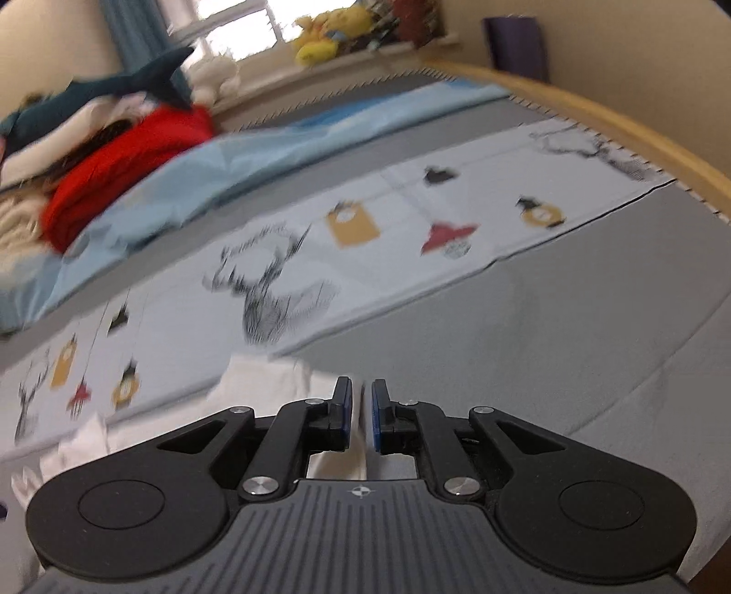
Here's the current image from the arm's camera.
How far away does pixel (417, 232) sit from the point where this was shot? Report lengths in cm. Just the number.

43.4

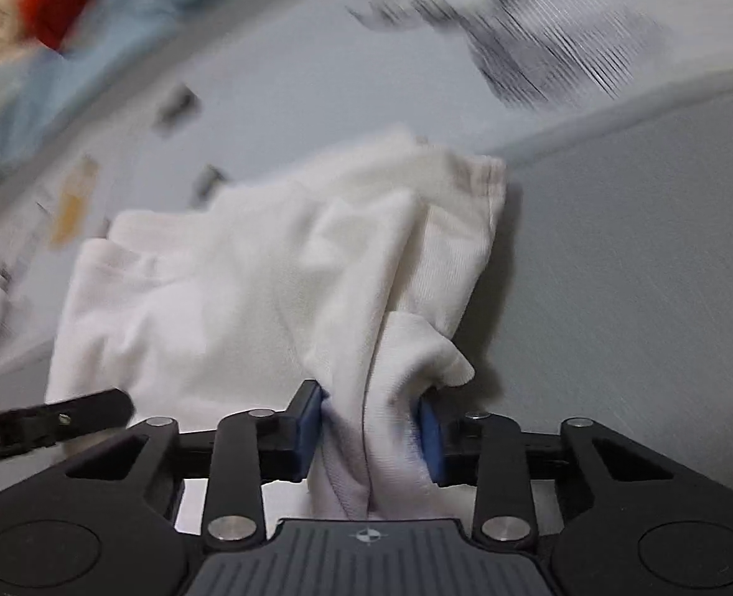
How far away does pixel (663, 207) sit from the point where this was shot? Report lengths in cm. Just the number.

17.2

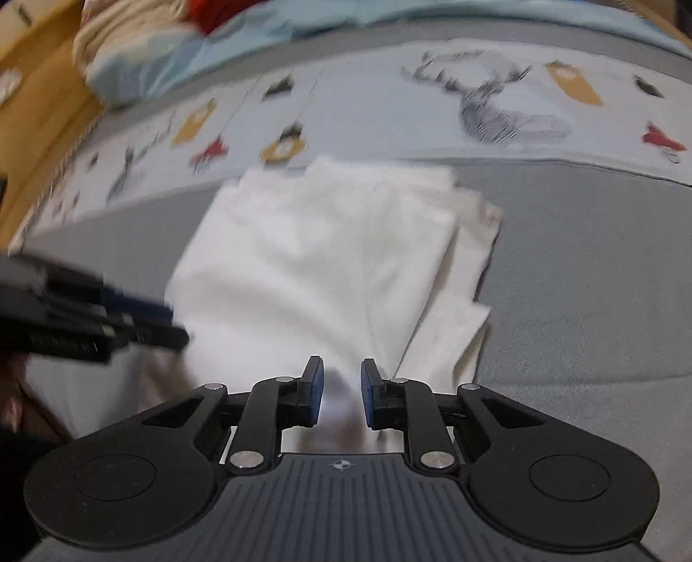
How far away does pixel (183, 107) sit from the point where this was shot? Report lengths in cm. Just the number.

56.6

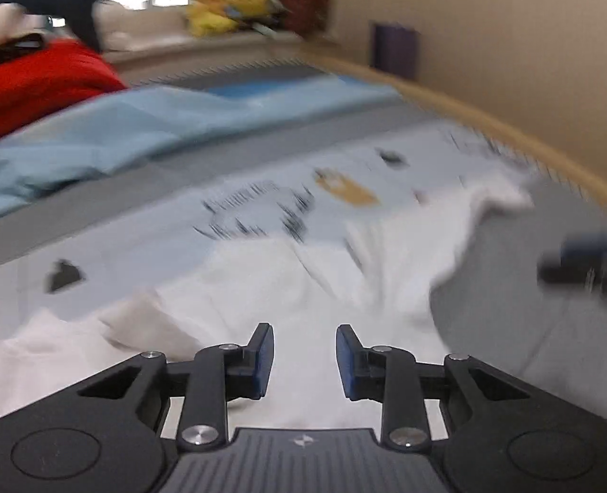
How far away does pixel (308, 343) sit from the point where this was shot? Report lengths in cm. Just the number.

35.6

